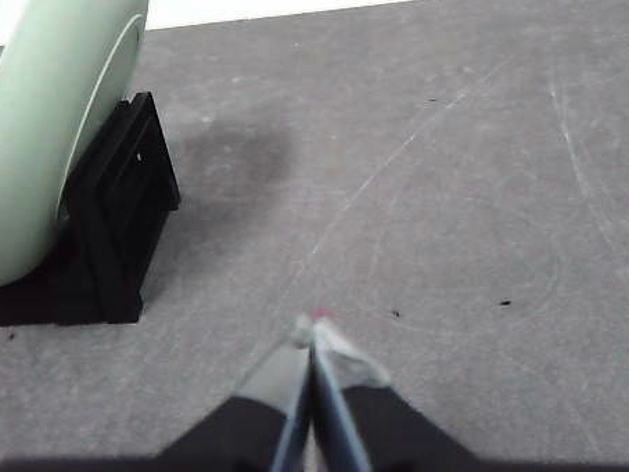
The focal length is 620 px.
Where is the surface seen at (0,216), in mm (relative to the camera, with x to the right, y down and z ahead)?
(-122, -8, 243)

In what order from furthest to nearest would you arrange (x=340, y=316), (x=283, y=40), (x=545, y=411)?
(x=283, y=40) > (x=340, y=316) > (x=545, y=411)

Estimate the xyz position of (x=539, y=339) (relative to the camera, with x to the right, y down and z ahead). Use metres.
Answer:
(0.100, 0.046, 0.281)

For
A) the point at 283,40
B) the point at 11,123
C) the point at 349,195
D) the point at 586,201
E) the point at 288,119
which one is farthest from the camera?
the point at 283,40

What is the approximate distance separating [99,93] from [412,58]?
0.36 meters

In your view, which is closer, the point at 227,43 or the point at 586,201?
the point at 586,201

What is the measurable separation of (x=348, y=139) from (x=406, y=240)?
13.4cm

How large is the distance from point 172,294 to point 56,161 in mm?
107

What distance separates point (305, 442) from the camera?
0.12 m

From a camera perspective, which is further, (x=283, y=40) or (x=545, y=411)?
(x=283, y=40)

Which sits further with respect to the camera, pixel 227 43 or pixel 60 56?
pixel 227 43

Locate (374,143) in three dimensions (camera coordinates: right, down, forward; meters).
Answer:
(0.044, -0.067, 0.448)

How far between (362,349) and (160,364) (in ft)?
0.31

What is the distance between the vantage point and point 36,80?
0.23m

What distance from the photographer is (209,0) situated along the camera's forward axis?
718mm

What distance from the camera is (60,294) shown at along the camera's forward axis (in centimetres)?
31.3

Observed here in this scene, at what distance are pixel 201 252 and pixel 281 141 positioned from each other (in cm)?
13.7

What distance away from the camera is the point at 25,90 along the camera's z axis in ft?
0.74

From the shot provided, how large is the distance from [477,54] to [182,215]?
0.32 metres

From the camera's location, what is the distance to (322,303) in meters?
0.32

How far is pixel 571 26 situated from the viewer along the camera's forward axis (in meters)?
0.59

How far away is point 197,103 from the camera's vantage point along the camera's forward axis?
0.55 metres

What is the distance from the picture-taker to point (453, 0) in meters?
0.70
